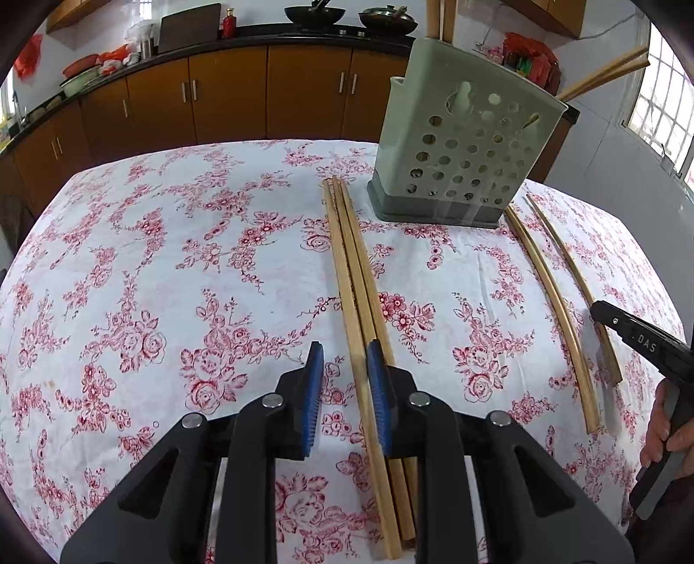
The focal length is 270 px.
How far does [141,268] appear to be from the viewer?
14.8 cm

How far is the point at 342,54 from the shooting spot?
0.875m

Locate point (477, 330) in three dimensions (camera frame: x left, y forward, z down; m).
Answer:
(-0.084, 0.155, 0.031)

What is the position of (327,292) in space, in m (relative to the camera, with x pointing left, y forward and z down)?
(0.011, 0.159, 0.006)

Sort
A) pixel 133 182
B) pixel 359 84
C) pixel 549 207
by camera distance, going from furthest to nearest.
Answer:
1. pixel 359 84
2. pixel 549 207
3. pixel 133 182

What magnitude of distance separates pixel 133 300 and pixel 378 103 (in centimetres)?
134.8

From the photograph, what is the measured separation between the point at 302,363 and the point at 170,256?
120 mm

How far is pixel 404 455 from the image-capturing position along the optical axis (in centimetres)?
6.6

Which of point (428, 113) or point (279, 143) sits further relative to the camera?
point (279, 143)

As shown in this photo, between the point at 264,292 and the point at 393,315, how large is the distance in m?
0.077

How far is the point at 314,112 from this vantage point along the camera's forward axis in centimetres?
110.9

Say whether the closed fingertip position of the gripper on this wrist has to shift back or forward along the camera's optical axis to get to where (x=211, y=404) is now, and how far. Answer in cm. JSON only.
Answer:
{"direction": "back", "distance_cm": 2.2}

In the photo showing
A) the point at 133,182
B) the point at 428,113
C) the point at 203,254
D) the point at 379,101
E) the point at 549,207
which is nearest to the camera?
the point at 428,113

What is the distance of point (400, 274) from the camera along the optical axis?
0.176 metres

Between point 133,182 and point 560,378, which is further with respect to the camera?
point 133,182

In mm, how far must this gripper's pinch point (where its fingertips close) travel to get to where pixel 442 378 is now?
56

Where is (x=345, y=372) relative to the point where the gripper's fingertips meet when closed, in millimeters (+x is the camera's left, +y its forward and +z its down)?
(0, 0, 11)

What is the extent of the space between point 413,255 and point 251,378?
13.5cm

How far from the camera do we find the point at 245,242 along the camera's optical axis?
0.175m

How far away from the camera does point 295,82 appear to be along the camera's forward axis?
96.6 cm

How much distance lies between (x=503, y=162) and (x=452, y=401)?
0.585 ft

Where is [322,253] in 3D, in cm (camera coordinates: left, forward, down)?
(1.6, 17.8, -1.9)

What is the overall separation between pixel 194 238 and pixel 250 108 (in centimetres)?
122.7

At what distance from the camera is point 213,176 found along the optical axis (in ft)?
0.710

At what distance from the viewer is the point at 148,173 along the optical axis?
216mm

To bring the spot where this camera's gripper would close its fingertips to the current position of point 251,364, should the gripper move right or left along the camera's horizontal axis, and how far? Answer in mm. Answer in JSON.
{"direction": "left", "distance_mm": 48}

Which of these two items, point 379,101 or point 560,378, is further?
point 379,101
